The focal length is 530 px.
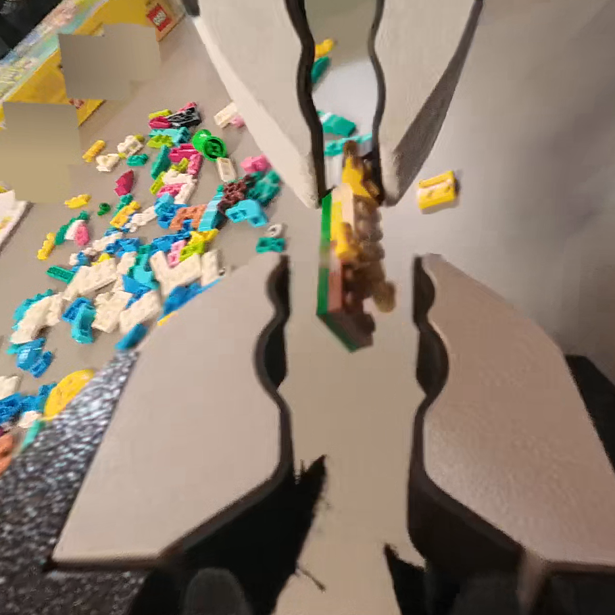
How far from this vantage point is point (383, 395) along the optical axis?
184 mm

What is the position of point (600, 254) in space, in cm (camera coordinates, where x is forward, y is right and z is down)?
(16.6, 9.8, -1.7)

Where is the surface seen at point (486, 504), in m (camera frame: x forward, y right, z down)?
(0.067, 0.024, 0.025)

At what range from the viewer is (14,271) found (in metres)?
0.43

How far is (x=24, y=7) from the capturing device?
2.29 m

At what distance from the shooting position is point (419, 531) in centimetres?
7.3

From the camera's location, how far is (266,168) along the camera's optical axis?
1.016ft

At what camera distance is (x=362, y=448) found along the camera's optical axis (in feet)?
0.58

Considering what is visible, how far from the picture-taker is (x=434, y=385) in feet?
0.31

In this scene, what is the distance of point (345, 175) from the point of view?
14.2 cm

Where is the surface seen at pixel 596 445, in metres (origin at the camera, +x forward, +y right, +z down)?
(0.074, 0.043, 0.020)

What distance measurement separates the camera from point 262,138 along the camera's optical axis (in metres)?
0.14
